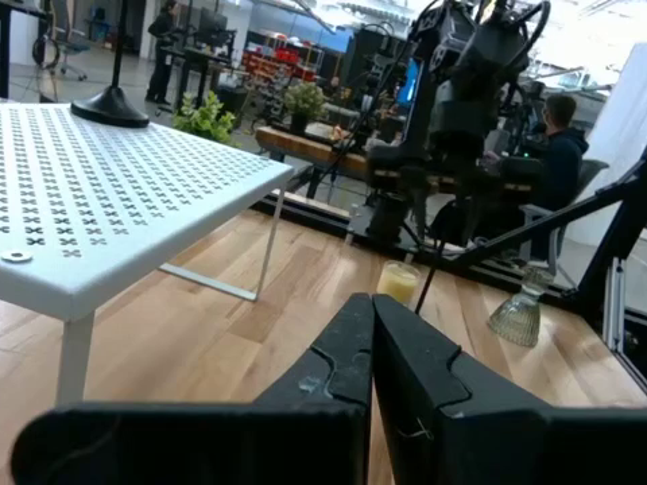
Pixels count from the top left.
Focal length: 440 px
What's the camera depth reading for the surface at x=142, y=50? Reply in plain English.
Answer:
Approximately 3781 mm.
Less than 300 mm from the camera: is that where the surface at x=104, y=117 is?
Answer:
no
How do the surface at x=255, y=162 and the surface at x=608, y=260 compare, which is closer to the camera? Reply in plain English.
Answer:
The surface at x=255, y=162 is in front.
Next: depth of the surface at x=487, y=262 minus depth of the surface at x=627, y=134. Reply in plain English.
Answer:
That's about -2474 mm.
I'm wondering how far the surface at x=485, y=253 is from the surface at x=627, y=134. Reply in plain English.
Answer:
Roughly 3356 mm in a straight line.
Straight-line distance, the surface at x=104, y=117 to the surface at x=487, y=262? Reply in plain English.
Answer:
It comes to 669 mm.
